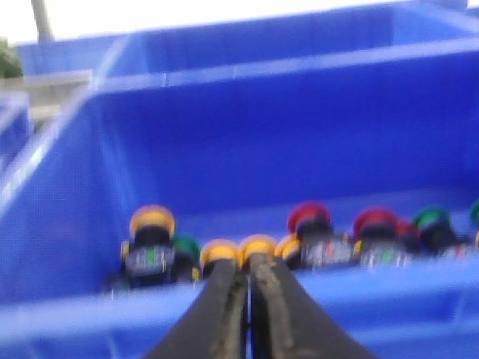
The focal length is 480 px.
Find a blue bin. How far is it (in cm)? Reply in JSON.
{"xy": [400, 23], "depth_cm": 73.0}
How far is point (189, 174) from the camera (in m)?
0.494
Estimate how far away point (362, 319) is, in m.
0.190
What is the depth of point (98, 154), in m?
0.437
